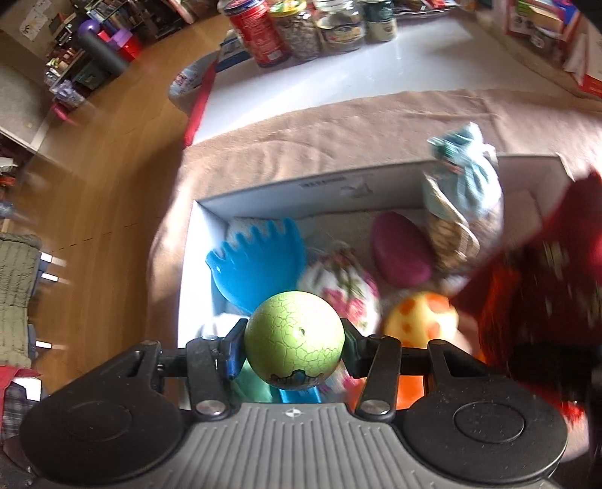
Input: Which side of the image would the jar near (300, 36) move toward on its way to the box near (525, 173), the left or the right?
Output: right
Input: The gripper's maximum opening is 0.84 inches. Is the green ball narrow enough to go between the fingers? Return a boolean.
Output: false
Input: Given that the green ball won't move, must the box near (525, 173) go left or right to reach it?
Output: left
Input: is the green ball closer to the camera than the jar or farther? one word please
Output: closer
Input: Say whether the jar appears up or down from the box near (525, 173) in the image.
Output: up
Input: Relative to where the box near (525, 173) is in the frame, is the green ball up or down?
Output: down
